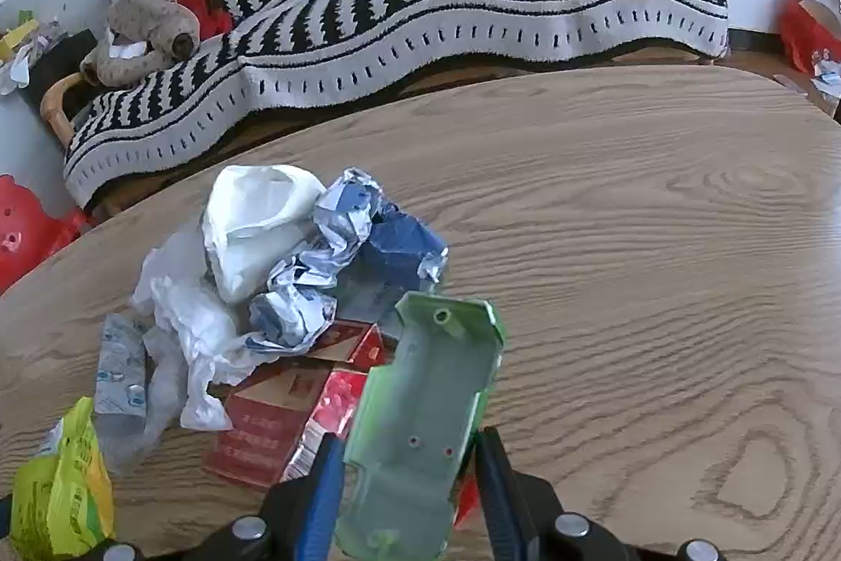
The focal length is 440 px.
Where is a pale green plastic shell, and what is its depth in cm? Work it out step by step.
Position in the image: (423, 412)
Edges: (354, 413), (468, 446)
Size in pixels = sqrt((468 - 354)^2 + (446 - 413)^2) = 119 px
True size: about 3.4 cm
Depth = focal length * true size / size in pixels = 440 * 3.4 / 119 = 12.6 cm
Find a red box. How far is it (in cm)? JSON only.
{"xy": [272, 434], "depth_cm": 17.8}
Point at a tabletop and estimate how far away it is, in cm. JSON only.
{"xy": [732, 297], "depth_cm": 18.2}
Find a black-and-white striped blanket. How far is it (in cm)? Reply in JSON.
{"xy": [409, 24], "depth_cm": 67.0}
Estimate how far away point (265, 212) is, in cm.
18.7
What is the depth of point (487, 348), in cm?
12.3
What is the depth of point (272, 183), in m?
0.197
